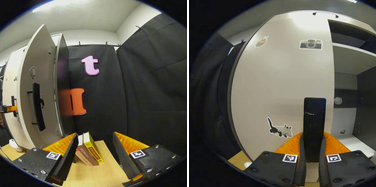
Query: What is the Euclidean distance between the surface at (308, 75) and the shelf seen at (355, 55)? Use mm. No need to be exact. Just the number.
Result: 210
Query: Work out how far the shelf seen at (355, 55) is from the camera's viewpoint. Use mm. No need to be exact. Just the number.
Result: 165
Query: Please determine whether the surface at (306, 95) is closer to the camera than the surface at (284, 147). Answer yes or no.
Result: no
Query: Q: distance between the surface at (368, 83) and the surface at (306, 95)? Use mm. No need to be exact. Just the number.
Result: 343
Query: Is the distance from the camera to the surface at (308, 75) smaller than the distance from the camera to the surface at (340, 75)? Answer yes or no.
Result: yes
